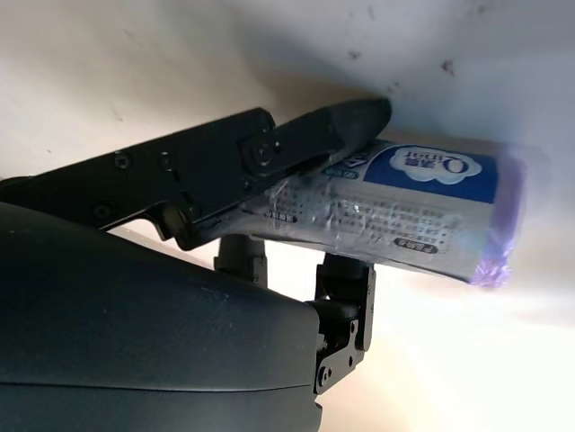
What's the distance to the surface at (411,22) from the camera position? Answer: 9.8 centimeters
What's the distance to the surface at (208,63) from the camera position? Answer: 14.1 centimeters
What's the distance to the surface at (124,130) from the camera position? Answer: 20.7 centimeters
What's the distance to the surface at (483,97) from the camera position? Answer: 11.0 centimeters
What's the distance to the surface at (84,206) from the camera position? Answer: 7.0 centimeters
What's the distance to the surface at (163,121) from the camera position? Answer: 18.4 centimeters
